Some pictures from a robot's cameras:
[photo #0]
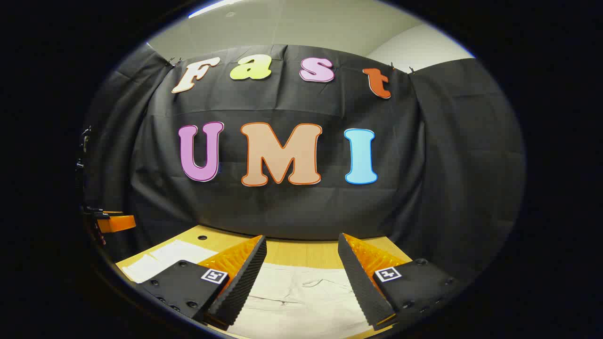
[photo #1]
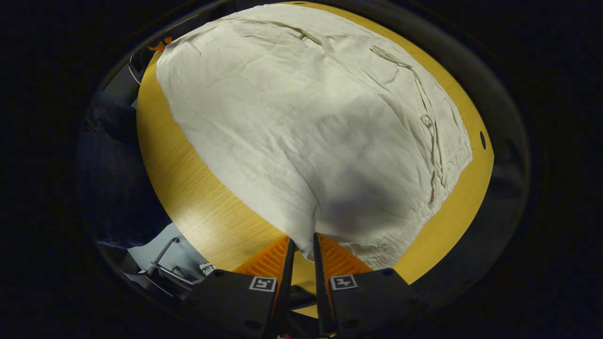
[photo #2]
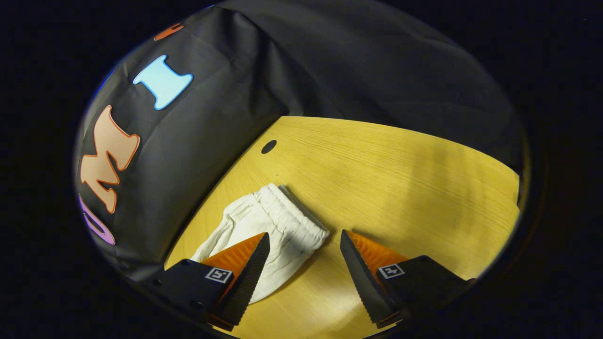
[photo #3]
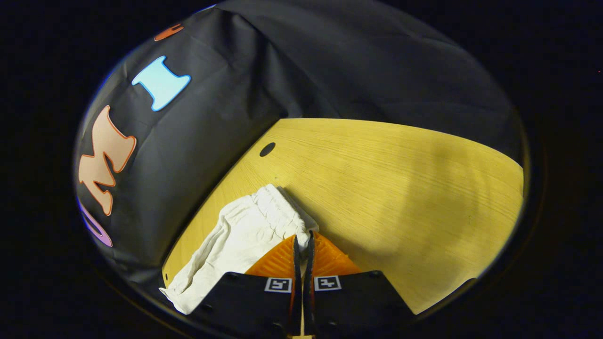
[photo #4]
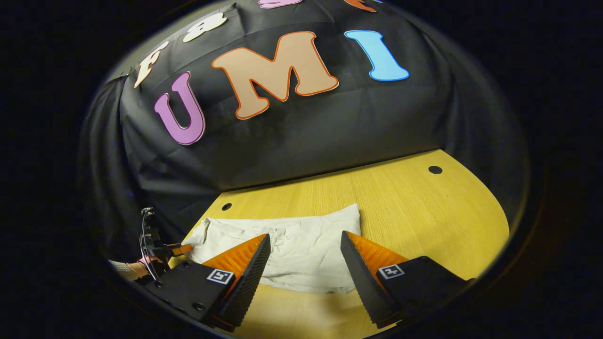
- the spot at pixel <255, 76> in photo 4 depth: 0.425 meters
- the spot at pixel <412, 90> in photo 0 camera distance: 0.765 meters
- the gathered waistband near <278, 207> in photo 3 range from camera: 0.184 meters
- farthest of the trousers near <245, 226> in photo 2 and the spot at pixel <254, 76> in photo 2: The spot at pixel <254, 76> in photo 2
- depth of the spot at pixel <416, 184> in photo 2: 0.139 meters
